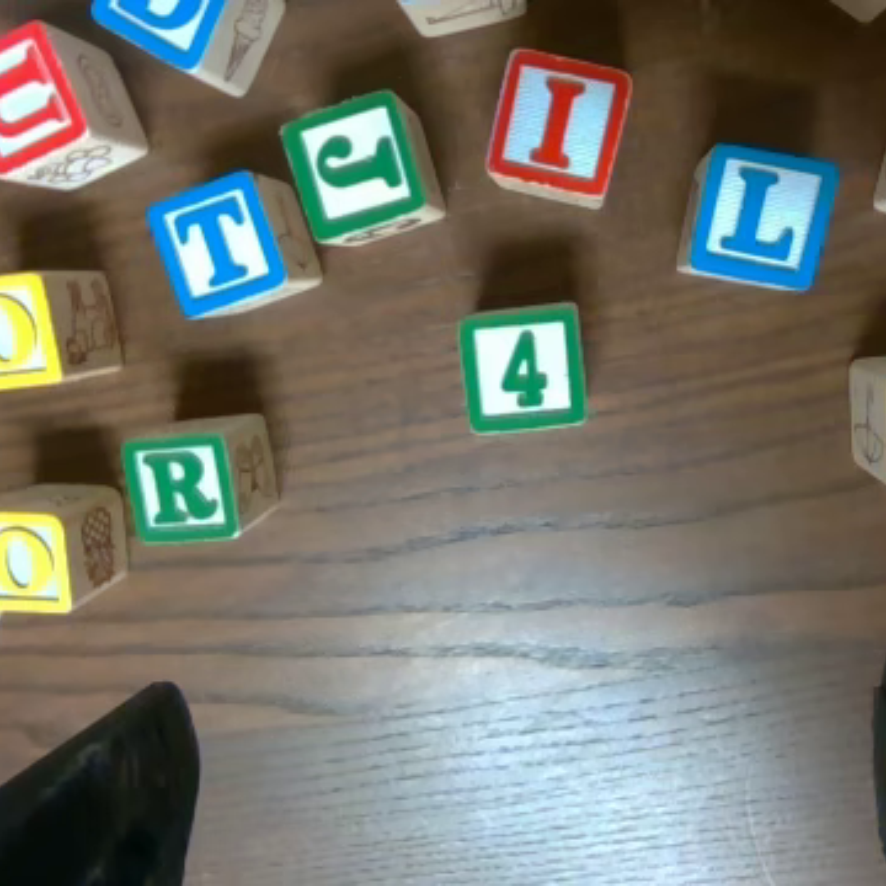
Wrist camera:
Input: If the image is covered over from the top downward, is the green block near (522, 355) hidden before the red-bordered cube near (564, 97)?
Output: no
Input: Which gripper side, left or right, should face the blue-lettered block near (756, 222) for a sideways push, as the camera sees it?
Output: right
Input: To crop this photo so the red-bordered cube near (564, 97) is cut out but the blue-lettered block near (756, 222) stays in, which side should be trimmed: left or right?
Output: left
